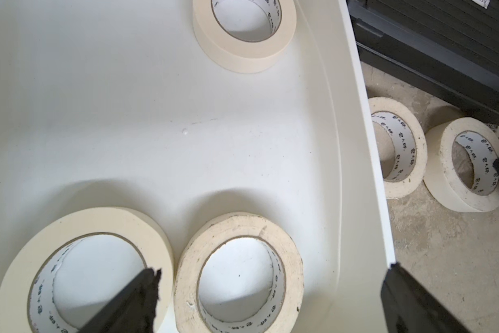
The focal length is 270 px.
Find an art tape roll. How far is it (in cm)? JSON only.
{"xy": [245, 47], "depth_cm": 29.2}
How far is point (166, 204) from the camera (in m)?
0.27
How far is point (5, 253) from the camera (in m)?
0.21
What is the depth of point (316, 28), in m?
0.31
